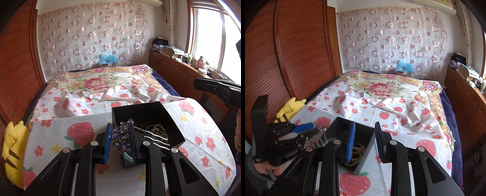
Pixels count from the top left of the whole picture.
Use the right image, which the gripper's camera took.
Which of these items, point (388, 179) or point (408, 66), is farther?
point (408, 66)

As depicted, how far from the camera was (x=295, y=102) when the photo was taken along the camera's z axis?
22.82 inches

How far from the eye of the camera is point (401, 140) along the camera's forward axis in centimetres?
25.3

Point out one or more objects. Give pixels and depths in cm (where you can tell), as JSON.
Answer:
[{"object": "box", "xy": [361, 132], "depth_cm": 26.3}, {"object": "necklace", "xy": [357, 154]}]

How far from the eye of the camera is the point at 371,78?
1.26m

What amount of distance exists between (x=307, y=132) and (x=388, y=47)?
6.370 feet

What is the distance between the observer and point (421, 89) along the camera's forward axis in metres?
0.96

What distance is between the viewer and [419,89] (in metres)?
0.97

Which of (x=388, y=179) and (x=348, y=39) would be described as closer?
(x=388, y=179)

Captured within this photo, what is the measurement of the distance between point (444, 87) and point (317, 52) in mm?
2308

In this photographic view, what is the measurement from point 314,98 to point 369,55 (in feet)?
5.12

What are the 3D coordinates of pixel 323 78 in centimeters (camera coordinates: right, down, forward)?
(-55.5, -31.7, 112.6)

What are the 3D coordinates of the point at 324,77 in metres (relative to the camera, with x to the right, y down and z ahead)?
(-0.545, -0.325, 1.153)

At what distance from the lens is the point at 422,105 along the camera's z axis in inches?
26.09

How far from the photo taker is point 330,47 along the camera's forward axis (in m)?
1.07

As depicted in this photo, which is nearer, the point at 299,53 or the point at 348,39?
the point at 299,53

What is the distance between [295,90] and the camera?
75.5 cm

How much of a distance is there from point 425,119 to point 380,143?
2.045 ft
